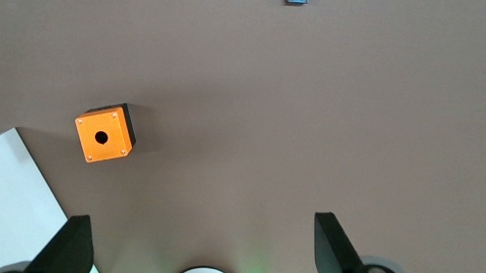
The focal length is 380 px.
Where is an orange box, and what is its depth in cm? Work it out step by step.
Position in the image: (105, 127)
Endpoints: (80, 139), (131, 127)
Apparent size = √((131 - 80)² + (139 - 127)²) = 52 px
True size ≈ 8.5 cm
Distance from the camera = focal length × true size / apparent size = 380 × 8.5 / 52 = 62.1 cm
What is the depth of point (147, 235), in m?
0.721
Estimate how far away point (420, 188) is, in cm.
70.2
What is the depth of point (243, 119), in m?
0.680
